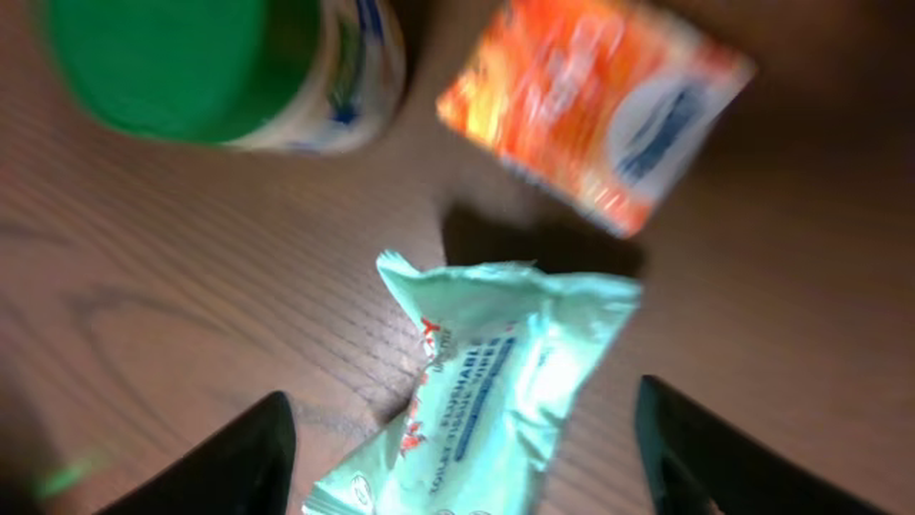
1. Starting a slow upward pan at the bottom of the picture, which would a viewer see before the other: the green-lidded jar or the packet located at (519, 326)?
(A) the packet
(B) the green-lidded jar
A
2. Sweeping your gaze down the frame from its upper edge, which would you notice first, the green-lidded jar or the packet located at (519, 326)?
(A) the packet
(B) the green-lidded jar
B
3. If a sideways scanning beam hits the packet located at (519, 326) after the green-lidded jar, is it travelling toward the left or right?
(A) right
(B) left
A
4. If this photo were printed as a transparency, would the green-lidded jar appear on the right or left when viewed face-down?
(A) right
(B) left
A
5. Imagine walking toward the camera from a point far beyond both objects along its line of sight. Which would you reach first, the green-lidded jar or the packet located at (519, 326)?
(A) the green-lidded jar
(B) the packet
B
